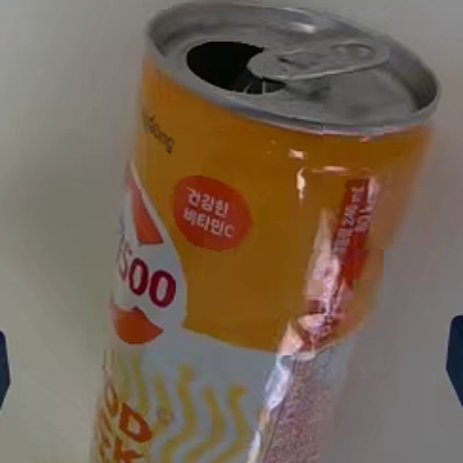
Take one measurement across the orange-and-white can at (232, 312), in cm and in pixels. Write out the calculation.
Physical size: about 4.5 cm
Edges: (115, 295), (354, 330)
Size in the image = sqrt((354 - 115)^2 + (330 - 295)^2) = 242 px
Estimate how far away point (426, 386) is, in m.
0.181
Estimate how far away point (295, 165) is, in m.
0.112
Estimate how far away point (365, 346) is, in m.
0.183
